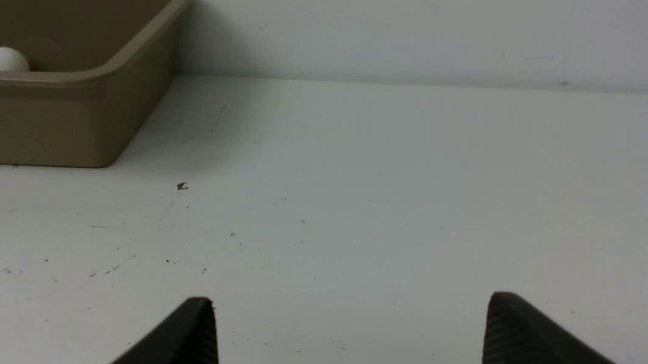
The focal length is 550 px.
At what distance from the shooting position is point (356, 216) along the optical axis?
397 mm

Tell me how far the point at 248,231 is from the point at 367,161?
0.414 ft

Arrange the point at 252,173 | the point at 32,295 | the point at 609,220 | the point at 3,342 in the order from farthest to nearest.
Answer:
the point at 252,173
the point at 609,220
the point at 32,295
the point at 3,342

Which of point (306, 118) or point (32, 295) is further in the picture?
point (306, 118)

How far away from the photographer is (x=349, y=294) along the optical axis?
33.5 centimetres

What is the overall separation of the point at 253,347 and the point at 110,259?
0.402 ft

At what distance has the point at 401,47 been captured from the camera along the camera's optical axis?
0.57 meters

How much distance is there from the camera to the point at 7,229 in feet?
1.27

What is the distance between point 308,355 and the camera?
29.8 cm

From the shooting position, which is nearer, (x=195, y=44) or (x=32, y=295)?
(x=32, y=295)

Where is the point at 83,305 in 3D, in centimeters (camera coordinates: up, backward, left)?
(-7.2, -32.9, 14.1)

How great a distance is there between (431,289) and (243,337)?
4.60 inches

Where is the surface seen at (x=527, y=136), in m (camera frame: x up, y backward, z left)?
(0.041, -0.493, -0.181)

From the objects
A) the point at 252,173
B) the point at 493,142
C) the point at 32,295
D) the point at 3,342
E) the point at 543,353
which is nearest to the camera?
the point at 543,353

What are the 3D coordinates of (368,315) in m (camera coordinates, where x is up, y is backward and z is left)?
(-0.078, -0.321, -0.026)

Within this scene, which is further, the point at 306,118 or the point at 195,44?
the point at 195,44

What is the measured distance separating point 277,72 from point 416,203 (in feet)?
0.85

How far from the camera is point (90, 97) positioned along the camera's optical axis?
0.39m

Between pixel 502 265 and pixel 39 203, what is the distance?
1.083 feet

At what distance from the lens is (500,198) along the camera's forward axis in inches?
16.38

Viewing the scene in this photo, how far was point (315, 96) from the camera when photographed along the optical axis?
56.0 centimetres

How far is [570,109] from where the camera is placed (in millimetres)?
537

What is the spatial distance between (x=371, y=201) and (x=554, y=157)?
169 millimetres
